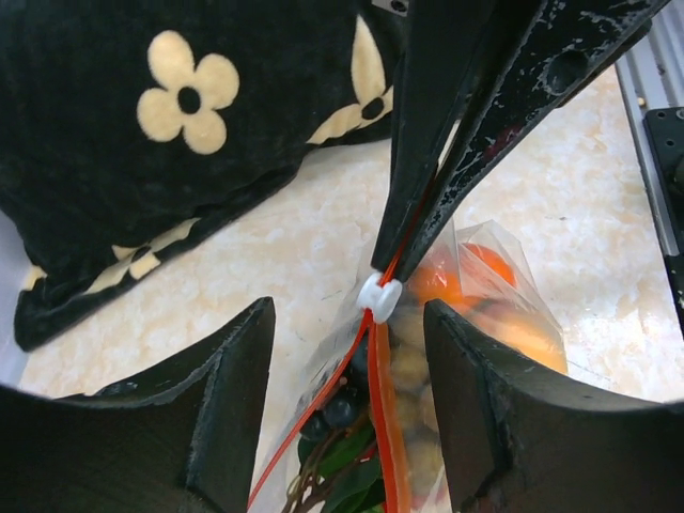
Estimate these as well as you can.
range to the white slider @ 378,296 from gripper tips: 18 mm
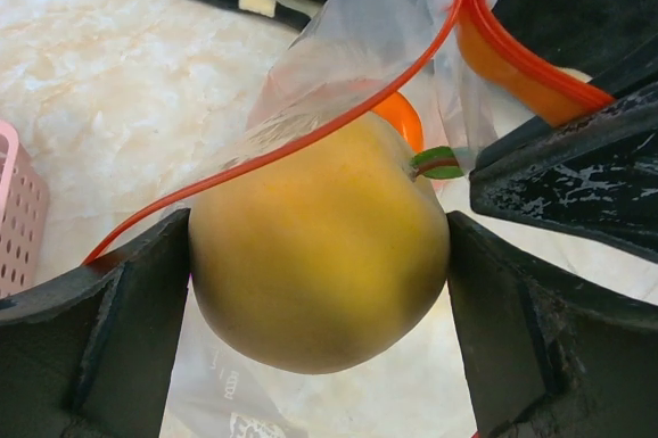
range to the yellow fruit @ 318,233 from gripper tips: 45 mm
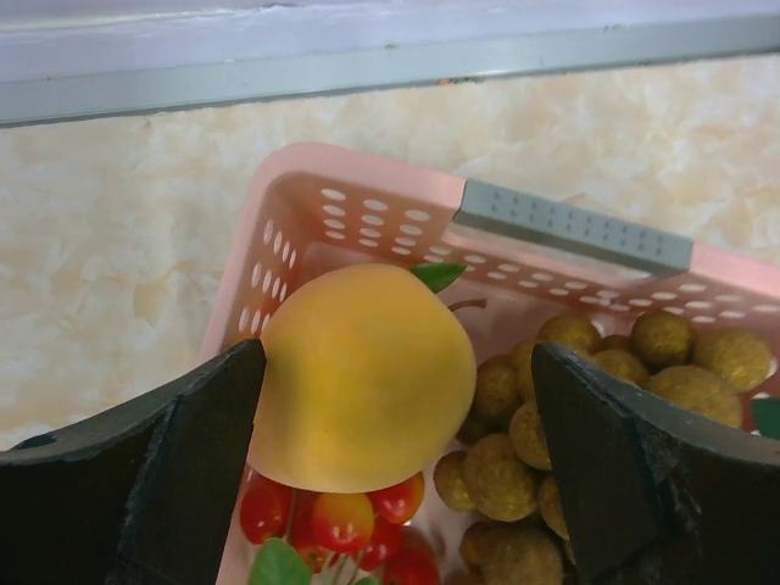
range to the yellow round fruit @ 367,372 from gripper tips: 12 mm
